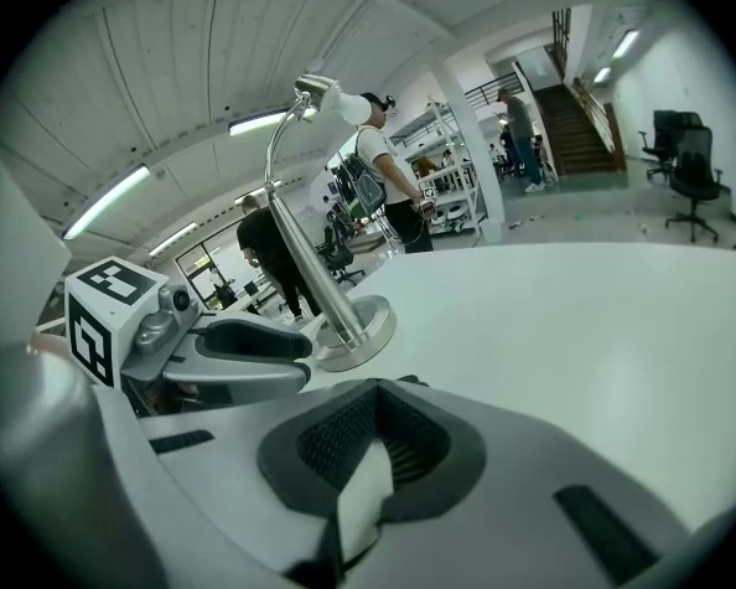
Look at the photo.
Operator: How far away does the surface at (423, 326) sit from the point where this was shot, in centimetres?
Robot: 24.8
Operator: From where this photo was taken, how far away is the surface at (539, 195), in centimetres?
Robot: 183.9
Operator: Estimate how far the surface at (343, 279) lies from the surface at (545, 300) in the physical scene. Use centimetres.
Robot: 290.2
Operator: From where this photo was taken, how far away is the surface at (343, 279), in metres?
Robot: 2.998
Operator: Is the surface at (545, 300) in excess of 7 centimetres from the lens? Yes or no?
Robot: Yes
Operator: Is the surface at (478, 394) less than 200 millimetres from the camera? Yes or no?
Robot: Yes
